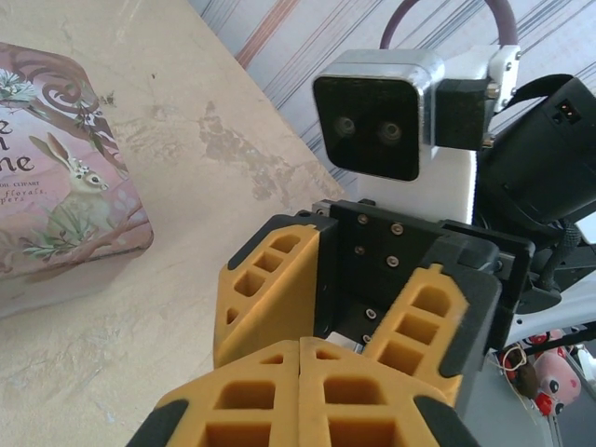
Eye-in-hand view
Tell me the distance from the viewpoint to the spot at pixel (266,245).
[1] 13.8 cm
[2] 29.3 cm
1
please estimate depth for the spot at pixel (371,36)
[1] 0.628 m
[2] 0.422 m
1
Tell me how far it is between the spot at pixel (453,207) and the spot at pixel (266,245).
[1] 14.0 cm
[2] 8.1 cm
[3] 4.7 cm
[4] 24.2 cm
2
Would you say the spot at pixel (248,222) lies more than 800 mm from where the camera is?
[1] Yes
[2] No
2
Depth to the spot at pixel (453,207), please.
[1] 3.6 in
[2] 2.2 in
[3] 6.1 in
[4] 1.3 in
3
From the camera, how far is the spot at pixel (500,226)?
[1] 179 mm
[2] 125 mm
1
